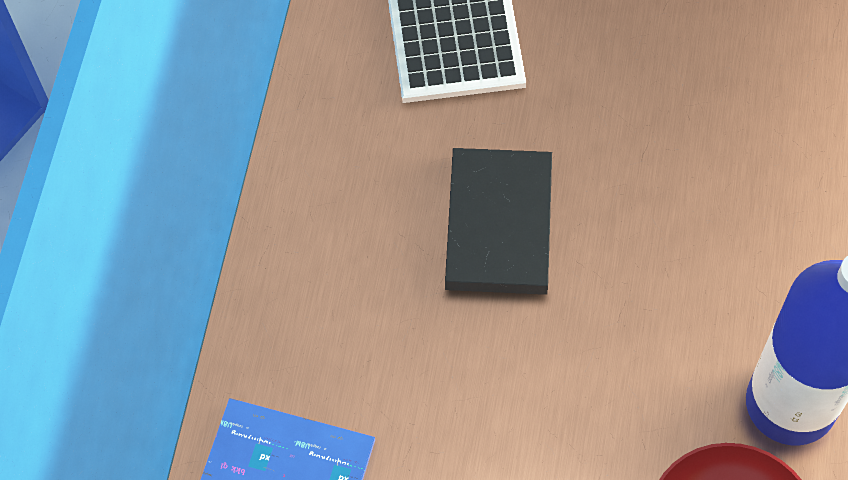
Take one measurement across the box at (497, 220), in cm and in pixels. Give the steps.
Real size ≈ 9.9 cm
Endpoints: (449, 218), (549, 223)
Size in the image = √((549 − 449)² + (223 − 218)²) = 100 px
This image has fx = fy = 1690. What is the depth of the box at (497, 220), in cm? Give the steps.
Distance from the camera = focal length × real size ÷ size in the image = 1690 × 9.9 ÷ 100 = 167.3 cm
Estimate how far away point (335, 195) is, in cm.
172.2
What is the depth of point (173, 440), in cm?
221.0
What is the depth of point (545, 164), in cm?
170.6
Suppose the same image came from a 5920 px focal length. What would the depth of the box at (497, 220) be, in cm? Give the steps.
Distance from the camera = focal length × real size ÷ size in the image = 5920 × 9.9 ÷ 100 = 586.1 cm
